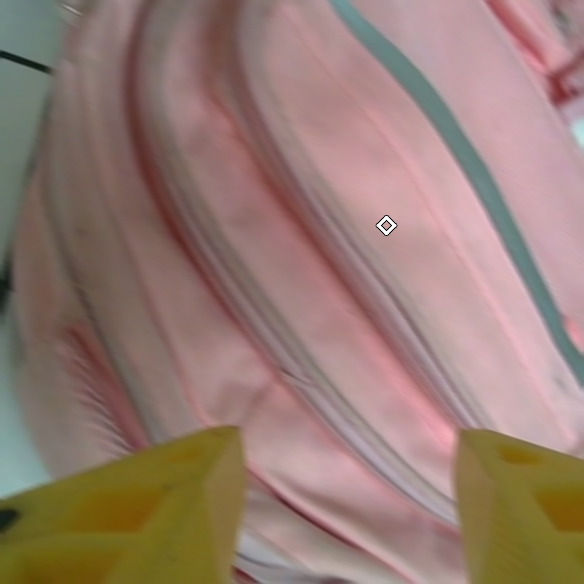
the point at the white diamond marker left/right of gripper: right
